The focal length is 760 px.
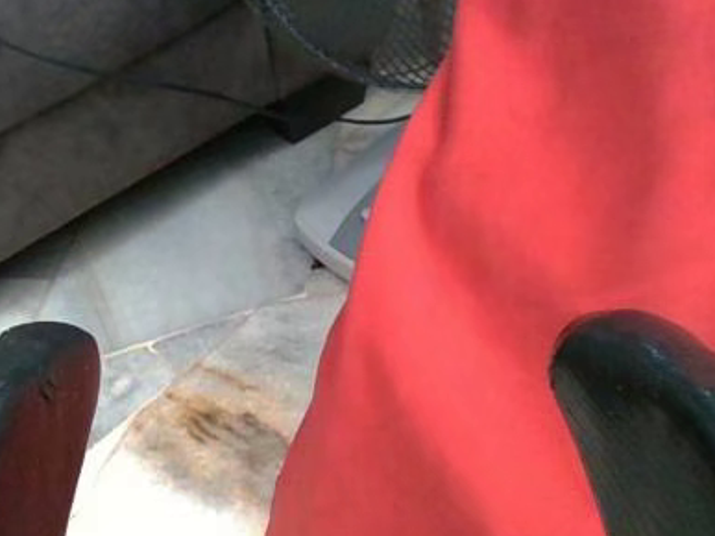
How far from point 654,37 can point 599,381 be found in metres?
0.203

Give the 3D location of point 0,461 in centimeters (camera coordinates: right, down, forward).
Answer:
(-3.2, 1.8, 6.5)

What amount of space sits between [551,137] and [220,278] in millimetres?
500

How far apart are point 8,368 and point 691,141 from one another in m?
0.229

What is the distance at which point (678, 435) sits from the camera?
0.247 ft

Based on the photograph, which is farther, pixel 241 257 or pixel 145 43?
pixel 241 257

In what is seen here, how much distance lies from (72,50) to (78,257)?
0.265m

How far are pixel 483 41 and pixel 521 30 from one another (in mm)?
20

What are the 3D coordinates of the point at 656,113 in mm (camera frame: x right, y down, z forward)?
(97, -50, 258)

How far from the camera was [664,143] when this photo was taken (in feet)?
0.840

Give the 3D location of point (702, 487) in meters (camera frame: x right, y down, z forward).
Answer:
(0.032, 0.020, 0.072)

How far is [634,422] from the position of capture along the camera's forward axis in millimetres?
84

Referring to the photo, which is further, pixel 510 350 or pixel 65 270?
pixel 65 270

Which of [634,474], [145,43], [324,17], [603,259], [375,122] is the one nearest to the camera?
[634,474]

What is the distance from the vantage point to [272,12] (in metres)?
0.531

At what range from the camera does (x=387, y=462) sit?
1.096 ft

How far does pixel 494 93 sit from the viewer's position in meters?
0.314

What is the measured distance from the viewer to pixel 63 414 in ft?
0.278

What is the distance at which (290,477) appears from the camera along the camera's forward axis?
0.422 metres

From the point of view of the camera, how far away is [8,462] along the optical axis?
0.066 m

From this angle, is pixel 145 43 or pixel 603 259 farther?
pixel 145 43

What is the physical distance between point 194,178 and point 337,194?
7.47 inches

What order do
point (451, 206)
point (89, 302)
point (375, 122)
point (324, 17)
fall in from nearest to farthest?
1. point (451, 206)
2. point (324, 17)
3. point (89, 302)
4. point (375, 122)
